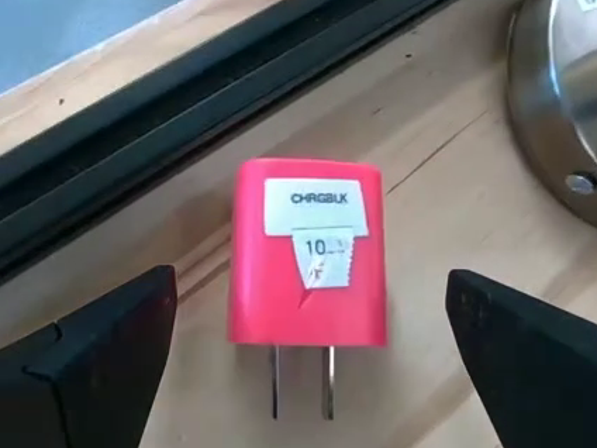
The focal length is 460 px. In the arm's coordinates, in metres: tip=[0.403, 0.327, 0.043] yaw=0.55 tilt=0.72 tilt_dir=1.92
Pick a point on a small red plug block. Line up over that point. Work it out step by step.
Small red plug block: at (307, 255)
Going straight down, the gripper lands at: (312, 296)
Offset right in the picture ~ -0.006 m
Offset up in the picture ~ 0.003 m
Picture right, in the arm's axes = (cos(yaw), sin(yaw)) = (cos(0.55), sin(0.55)) = (0.853, 0.523)
Picture up, in the arm's axes = (-sin(yaw), cos(yaw)) = (-0.523, 0.853)
Move = offset right * picture right + offset up * picture up = -0.006 * (0.853, 0.523) + 0.003 * (-0.523, 0.853) = (-0.007, -0.001) m
Goal = tip + move = (0.403, 0.327) + (-0.007, -0.001) = (0.396, 0.326) m
Distance to move = sqrt((-0.007)**2 + (-0.001)**2) = 0.007 m
Lined up before moving (within 0.02 m)? 0.007 < 0.02, so yes
